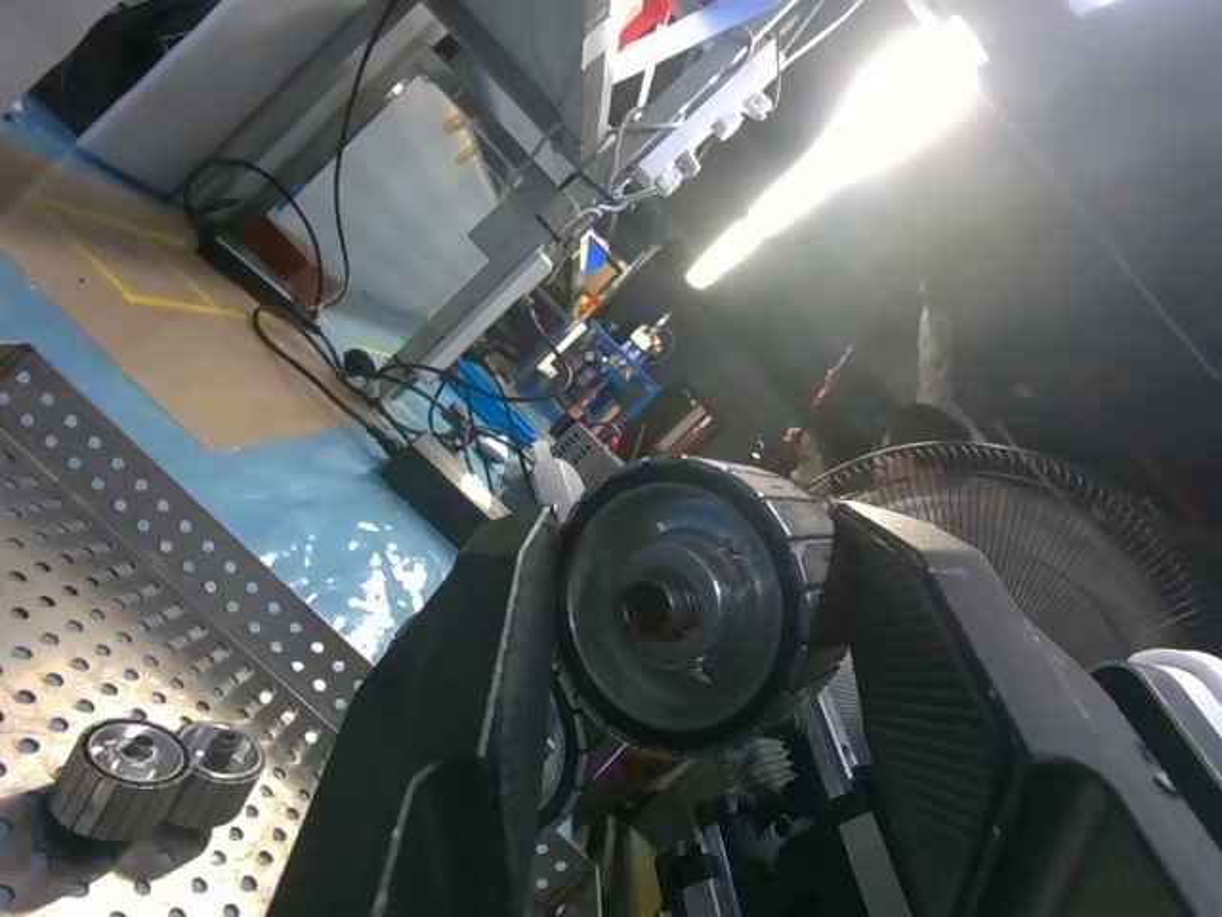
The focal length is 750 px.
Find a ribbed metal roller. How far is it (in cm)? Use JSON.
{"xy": [697, 558], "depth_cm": 8.8}
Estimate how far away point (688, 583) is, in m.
0.09
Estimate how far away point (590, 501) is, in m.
0.10
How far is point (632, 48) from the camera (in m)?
0.78
